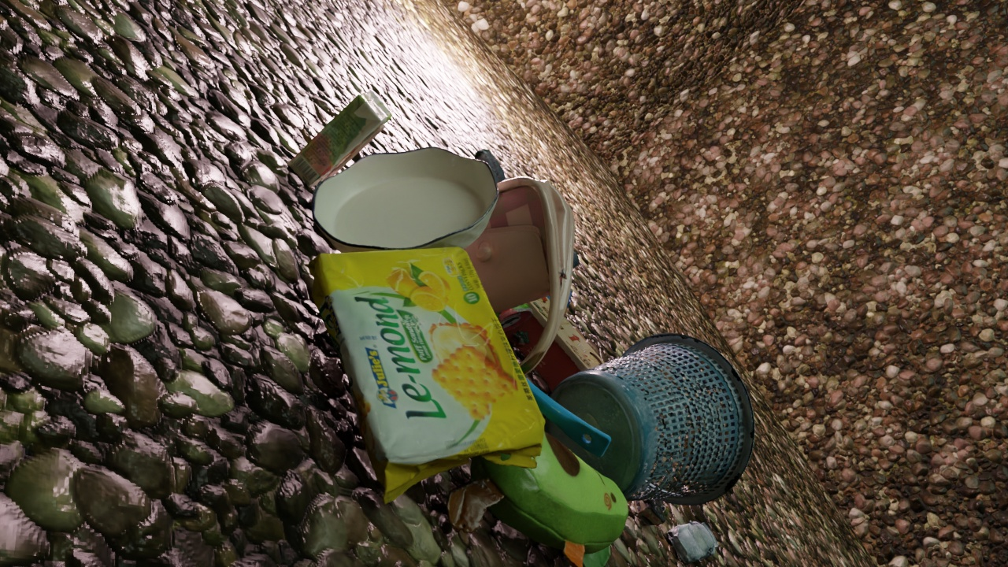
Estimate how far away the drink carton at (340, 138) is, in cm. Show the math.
Opposite edges: (300, 178), (382, 101)
True span ≈ 13.1 cm
Span in pixels = sqrt((382 - 300)^2 + (178 - 101)^2) = 112 px
Focal length ≈ 720 px
Depth = focal length * true span / span in pixels = 720 * 13.1 / 112 = 84.2 cm
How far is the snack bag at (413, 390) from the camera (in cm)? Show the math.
Opposite edges: (323, 254), (407, 490)
True span ≈ 22.8 cm
Span in pixels = sqrt((407 - 323)^2 + (490 - 254)^2) = 251 px
Depth = focal length * true span / span in pixels = 720 * 22.8 / 251 = 65.4 cm
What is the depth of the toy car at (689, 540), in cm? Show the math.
Opposite edges: (674, 550), (713, 532)
True span ≈ 6.2 cm
Span in pixels = sqrt((713 - 674)^2 + (550 - 532)^2) = 43 px
Depth = focal length * true span / span in pixels = 720 * 6.2 / 43 = 103.8 cm
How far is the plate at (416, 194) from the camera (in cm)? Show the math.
Opposite edges: (313, 202), (498, 196)
True span ≈ 20.7 cm
Span in pixels = sqrt((498 - 313)^2 + (202 - 196)^2) = 185 px
Depth = focal length * true span / span in pixels = 720 * 20.7 / 185 = 80.6 cm
